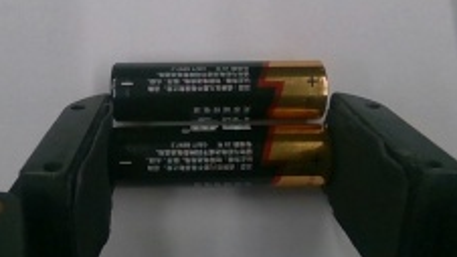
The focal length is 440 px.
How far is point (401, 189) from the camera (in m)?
0.06
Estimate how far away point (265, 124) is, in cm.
9.1
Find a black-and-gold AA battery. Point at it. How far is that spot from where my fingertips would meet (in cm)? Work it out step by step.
Where the fingertips would meet: pixel (216, 124), depth ≈ 11.2 cm
Black-and-gold AA battery: pixel (219, 92), depth ≈ 9.2 cm
Ahead = object depth - fingertip depth = 9.2 - 11.2 = -2.0 cm
Right of the fingertips ≈ -0.1 cm
Down from the fingertips ≈ -0.8 cm
Total distance = √(ahead² + right² + down²) = √((-2.0)² + (-0.1)² + (-0.8)²) = 2.2 cm
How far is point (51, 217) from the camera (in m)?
0.06
